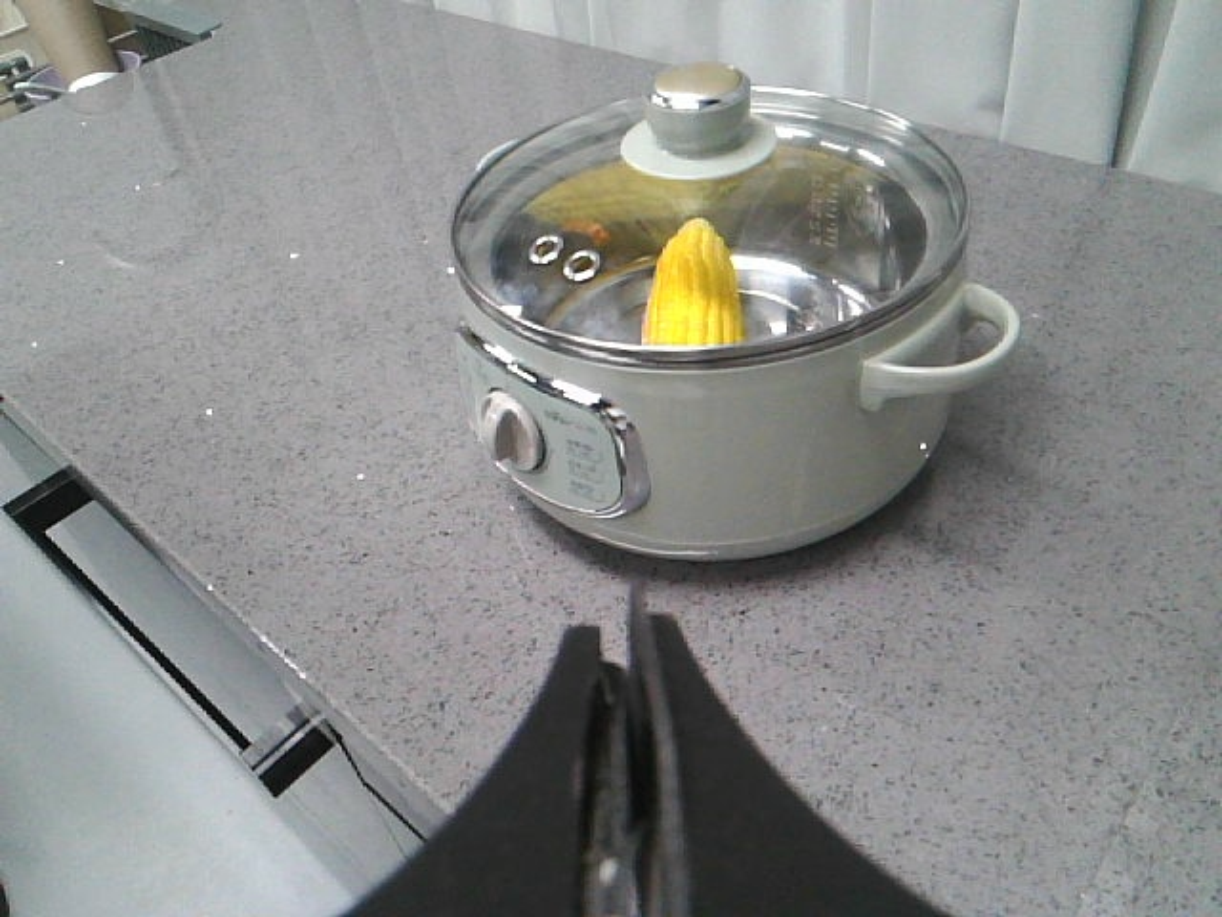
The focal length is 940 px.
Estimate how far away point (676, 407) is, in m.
0.370
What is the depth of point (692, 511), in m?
0.406
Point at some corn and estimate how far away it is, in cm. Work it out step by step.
Pixel: (694, 310)
Opposite edges: (653, 281), (736, 281)
Size in pixels = 736 - 653 = 83 px
Actual size ~ 4.2 cm
Distance = focal length * actual size / size in pixels = 940 * 4.2 / 83 = 47.6 cm
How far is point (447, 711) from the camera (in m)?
0.415
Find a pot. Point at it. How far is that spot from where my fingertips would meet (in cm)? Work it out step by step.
Where the fingertips would meet: pixel (629, 694), depth ~ 11.7 cm
Pot: pixel (753, 444), depth ~ 38.2 cm
Forward = object depth - fingertip depth = 38.2 - 11.7 = 26.5 cm
Right of the fingertips ~ 5.7 cm
Down from the fingertips ~ -2.9 cm
Distance = sqrt(forward**2 + right**2 + down**2) = sqrt(26.5**2 + 5.7**2 + (-2.9)**2) = 27.3 cm
